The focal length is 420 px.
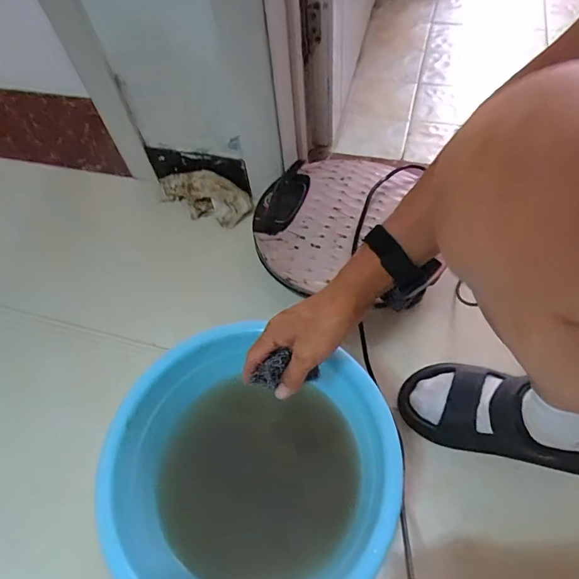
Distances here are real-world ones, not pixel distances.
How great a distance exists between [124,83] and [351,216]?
422 millimetres

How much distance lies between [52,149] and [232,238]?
20.63 inches

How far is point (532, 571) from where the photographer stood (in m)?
0.513

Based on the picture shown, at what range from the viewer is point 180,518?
528 millimetres

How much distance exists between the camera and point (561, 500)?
53.3cm

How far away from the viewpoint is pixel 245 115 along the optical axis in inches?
28.19

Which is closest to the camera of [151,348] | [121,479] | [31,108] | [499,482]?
[121,479]

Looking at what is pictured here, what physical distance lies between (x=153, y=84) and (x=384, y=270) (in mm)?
504

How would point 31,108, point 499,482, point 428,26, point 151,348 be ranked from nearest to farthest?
1. point 499,482
2. point 151,348
3. point 31,108
4. point 428,26

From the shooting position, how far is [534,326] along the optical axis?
0.236m

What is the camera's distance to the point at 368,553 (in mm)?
425

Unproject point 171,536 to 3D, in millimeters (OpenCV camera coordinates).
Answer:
(-144, 301, 515)

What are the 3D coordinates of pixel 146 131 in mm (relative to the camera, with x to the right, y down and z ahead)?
(-255, -283, 756)

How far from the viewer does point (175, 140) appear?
0.760 m

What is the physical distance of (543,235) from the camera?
0.188 metres

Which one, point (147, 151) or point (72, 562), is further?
point (147, 151)

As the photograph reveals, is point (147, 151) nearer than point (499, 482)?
No

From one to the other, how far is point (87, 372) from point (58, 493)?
0.173 metres

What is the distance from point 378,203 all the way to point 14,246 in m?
0.684

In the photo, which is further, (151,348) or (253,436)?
(151,348)

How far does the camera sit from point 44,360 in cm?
67.8

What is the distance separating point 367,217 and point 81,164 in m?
0.690

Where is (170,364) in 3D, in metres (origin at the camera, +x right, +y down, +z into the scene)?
(-0.147, 0.092, 0.520)
